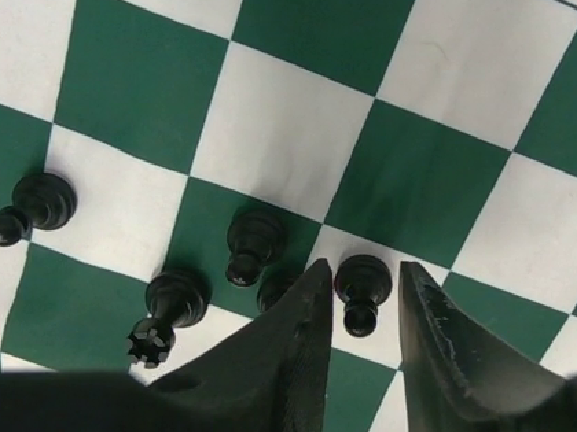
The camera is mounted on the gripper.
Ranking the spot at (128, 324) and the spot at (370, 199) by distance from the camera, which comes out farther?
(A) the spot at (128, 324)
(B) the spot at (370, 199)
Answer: A
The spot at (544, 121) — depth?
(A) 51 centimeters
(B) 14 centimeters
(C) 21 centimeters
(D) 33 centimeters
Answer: B
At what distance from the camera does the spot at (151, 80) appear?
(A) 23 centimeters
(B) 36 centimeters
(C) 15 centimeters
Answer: C
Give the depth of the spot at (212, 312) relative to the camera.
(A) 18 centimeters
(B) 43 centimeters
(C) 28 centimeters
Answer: A
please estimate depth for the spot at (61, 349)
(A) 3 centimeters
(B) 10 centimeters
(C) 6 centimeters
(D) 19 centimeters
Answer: D
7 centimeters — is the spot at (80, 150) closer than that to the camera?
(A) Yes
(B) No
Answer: B
